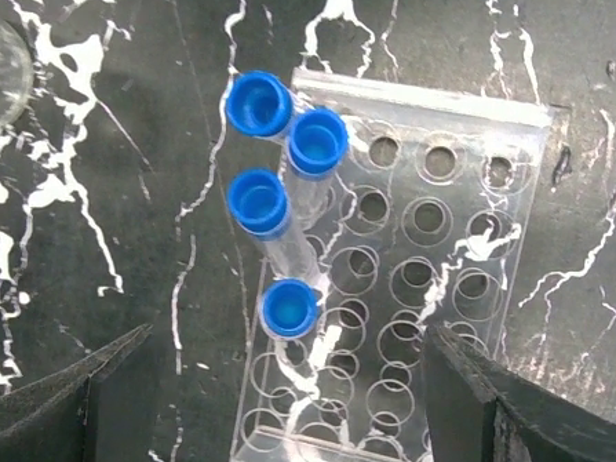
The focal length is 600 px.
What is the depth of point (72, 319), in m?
0.239
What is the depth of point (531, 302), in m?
0.205
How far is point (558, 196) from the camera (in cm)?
19.9
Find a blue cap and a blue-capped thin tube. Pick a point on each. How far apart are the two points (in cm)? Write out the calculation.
Blue cap: pixel (261, 97), depth ≈ 12.6 cm
Blue-capped thin tube: pixel (317, 135), depth ≈ 12.7 cm
Difference in the image plane ≈ 1.4 cm
Depth difference = 12.7 − 12.6 = 0.1 cm
Total distance = √(difference in the image plane² + depth difference²) = √(1.4² + 0.1²) = 1.4 cm
